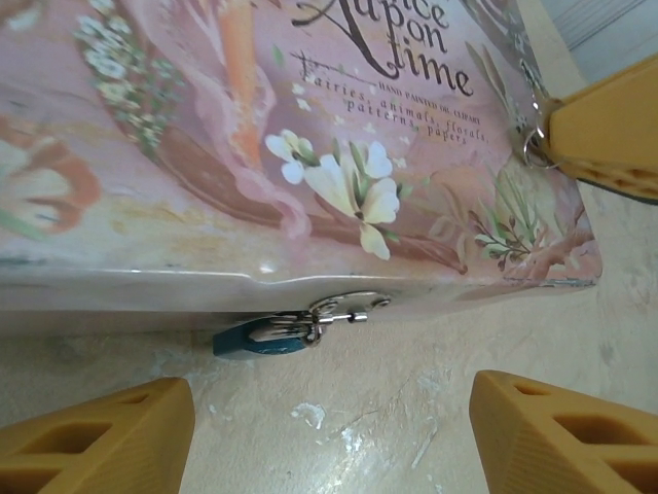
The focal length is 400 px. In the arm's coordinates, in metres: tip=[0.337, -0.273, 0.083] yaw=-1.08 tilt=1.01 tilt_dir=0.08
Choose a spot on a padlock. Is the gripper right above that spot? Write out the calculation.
Padlock: at (254, 341)
Going straight down, the gripper lands at: (227, 402)
Offset right in the image ≈ -0.009 m (as if seen from straight overhead; perspective puts the point's pixel right of the landing spot)
Offset up in the image ≈ 0.014 m
Image right, in the arm's axes = (cos(yaw), sin(yaw)) = (cos(-1.08), sin(-1.08)) = (0.471, -0.882)
Image up, in the arm's axes = (-sin(yaw), cos(yaw)) = (0.882, 0.471)
Move = offset right × image right + offset up × image up = -0.009 × (0.471, -0.882) + 0.014 × (0.882, 0.471) = (0.008, 0.015) m
Target = tip + move = (0.337, -0.273) + (0.008, 0.015) = (0.345, -0.258) m
Distance to move = √(0.008² + 0.015²) = 0.017 m
Lined up (within 0.02 m)? 0.017 < 0.02, so yes
